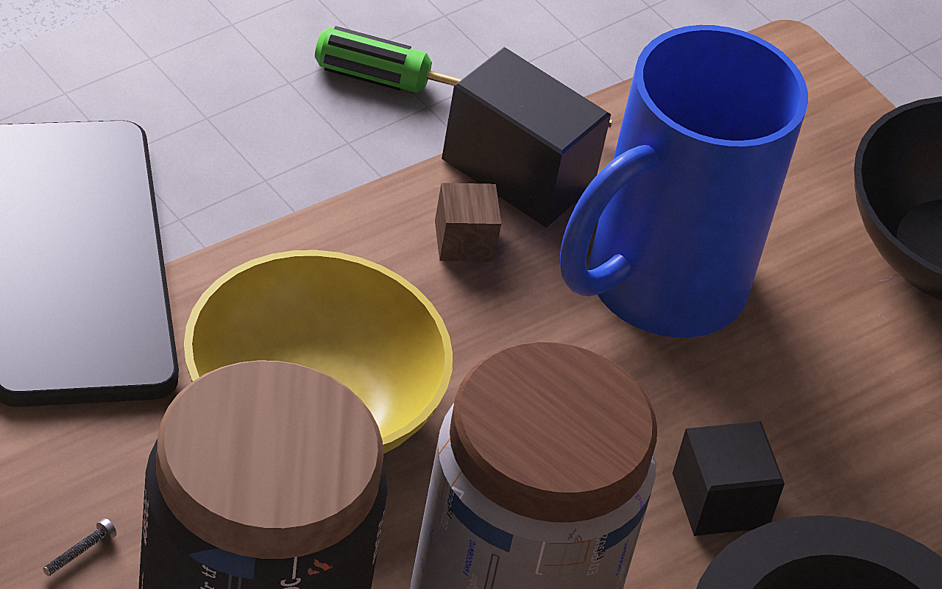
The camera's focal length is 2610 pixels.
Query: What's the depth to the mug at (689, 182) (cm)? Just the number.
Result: 96.6
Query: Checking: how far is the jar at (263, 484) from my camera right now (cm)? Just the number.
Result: 80.1
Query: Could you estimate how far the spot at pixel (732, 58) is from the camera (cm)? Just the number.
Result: 100.1
